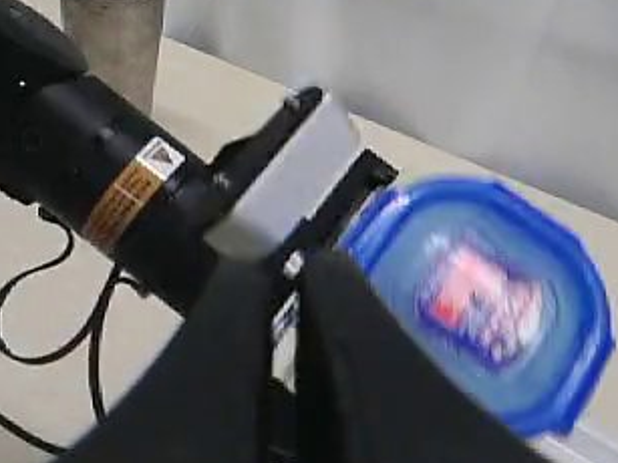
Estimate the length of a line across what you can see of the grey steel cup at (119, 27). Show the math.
Actual size ≈ 7.5 cm
Edge pixels: (62, 19), (159, 33)
Size in the image = √((159 − 62)² + (33 − 19)²) = 98 px
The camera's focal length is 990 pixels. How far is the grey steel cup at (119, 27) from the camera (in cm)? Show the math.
Depth = focal length × actual size ÷ size in the image = 990 × 7.5 ÷ 98 = 75.8 cm
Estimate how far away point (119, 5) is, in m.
0.735
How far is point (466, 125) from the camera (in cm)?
85.7
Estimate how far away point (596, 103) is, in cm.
78.2
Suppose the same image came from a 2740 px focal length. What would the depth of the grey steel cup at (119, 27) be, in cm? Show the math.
Depth = focal length × actual size ÷ size in the image = 2740 × 7.5 ÷ 98 = 209.7 cm
